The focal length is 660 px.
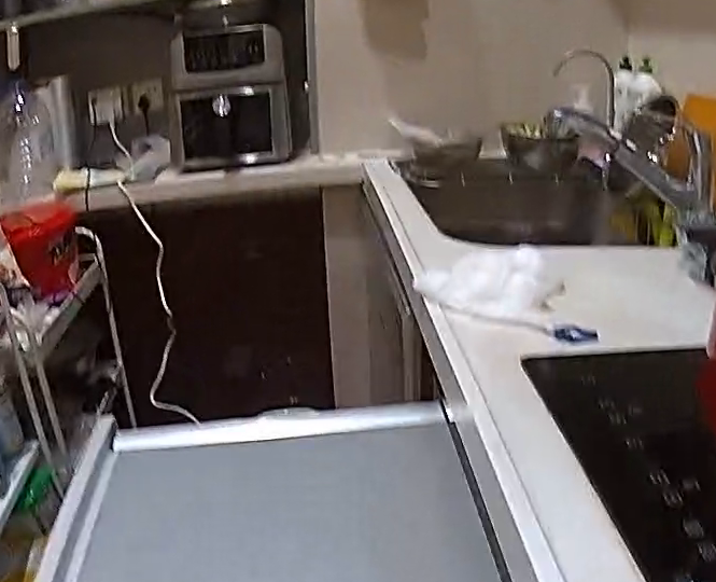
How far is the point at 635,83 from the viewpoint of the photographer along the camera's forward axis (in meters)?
1.267

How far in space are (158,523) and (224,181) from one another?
983 millimetres

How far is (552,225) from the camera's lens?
1.388 m

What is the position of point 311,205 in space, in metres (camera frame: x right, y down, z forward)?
(-0.107, -0.199, 1.525)

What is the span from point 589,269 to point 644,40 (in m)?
0.867

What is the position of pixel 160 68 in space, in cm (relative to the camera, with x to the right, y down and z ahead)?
(-50.7, -59.0, 160.7)

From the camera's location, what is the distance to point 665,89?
1.253 meters

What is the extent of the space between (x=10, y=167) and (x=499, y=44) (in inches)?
44.52

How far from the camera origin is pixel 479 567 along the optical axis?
47.8cm

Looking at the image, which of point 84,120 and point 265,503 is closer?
point 265,503

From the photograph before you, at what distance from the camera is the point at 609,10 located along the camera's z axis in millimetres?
1379

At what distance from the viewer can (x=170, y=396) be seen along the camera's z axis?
1.669 m

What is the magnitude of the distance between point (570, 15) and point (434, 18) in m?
0.312

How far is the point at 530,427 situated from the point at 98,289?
48.78 inches

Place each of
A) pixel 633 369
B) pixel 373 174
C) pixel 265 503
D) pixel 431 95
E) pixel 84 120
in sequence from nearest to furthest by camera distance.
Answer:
1. pixel 633 369
2. pixel 265 503
3. pixel 373 174
4. pixel 431 95
5. pixel 84 120

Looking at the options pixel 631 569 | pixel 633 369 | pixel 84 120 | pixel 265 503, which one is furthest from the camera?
pixel 84 120

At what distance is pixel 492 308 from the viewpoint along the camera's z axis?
2.085 feet

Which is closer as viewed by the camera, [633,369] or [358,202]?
[633,369]

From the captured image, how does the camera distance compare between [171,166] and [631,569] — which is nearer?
[631,569]

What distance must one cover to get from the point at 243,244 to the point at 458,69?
630mm

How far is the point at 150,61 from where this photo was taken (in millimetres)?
1598

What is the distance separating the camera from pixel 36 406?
41.83 inches

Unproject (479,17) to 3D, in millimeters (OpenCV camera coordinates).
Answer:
(257, -621, 1385)
